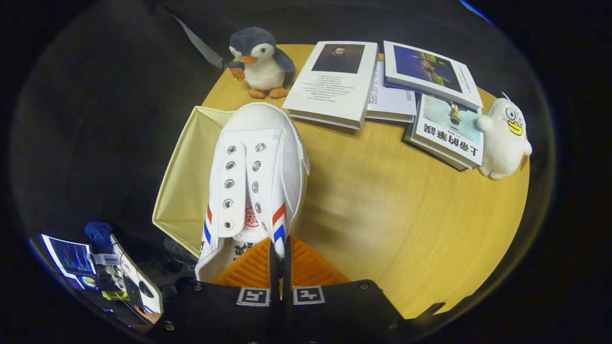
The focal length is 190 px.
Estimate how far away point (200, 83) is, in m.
0.91
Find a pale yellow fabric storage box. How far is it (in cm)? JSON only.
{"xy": [184, 181], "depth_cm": 34.1}
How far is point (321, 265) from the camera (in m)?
0.09
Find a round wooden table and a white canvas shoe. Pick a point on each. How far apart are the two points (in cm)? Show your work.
Round wooden table: pixel (395, 209), depth ≈ 30.8 cm
White canvas shoe: pixel (252, 175), depth ≈ 14.0 cm
Offset in the image plane ≈ 26.0 cm
Depth offset = 30.8 − 14.0 = 16.8 cm
Straight-line distance = √(offset in the image plane² + depth offset²) = √(26.0² + 16.8²) = 31.0 cm
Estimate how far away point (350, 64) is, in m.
0.34
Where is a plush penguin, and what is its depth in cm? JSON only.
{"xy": [259, 61], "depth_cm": 34.7}
